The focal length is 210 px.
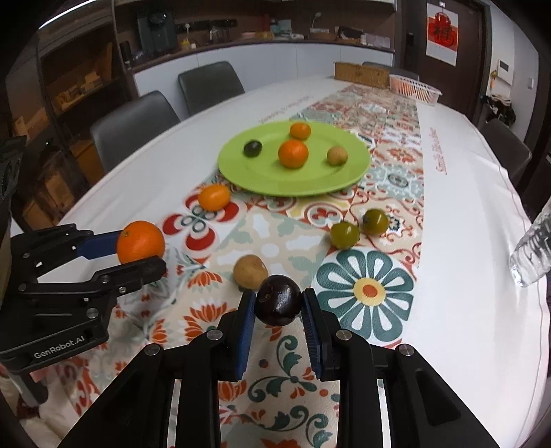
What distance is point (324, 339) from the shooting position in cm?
7.6

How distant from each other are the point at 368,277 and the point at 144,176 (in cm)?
38.9

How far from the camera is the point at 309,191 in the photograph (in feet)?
0.722

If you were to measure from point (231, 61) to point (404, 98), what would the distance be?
1.033 meters

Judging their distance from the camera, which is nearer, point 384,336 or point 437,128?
point 384,336

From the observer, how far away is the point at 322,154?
0.985 feet

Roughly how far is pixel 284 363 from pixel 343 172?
0.726 ft

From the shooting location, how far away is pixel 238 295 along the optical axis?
17.6 cm

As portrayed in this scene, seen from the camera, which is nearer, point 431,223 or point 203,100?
point 431,223

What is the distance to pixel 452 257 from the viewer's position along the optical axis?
0.588 feet

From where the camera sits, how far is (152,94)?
2.094ft

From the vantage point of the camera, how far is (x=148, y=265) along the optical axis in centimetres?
11.9

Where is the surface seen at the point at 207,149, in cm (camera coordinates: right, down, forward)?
(-13.2, -16.2, 35.4)

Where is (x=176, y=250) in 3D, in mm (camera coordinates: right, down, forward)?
(-111, 14, 211)

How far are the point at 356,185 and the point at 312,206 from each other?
0.241 feet

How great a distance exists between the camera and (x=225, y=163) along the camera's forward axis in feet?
0.912

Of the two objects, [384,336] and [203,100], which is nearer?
[384,336]
